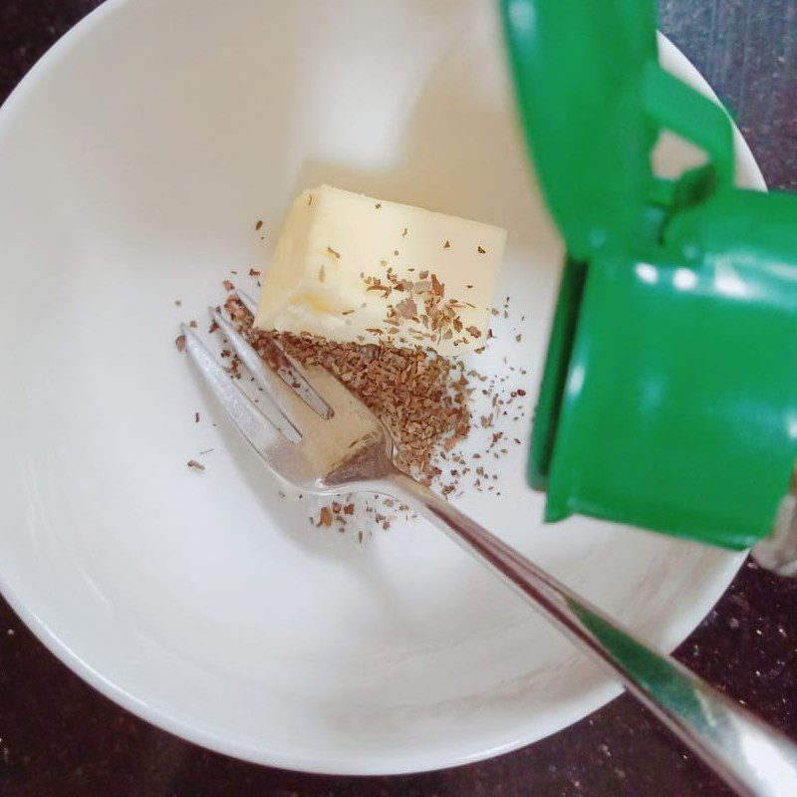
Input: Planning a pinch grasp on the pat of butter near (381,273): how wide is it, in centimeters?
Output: 2.2 cm
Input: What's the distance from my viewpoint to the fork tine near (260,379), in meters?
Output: 0.207 m
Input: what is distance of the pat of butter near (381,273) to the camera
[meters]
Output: 0.199 m
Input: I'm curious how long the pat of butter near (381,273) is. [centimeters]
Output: 3.6 cm
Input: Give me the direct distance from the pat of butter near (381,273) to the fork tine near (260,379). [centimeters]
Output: 2.7 cm
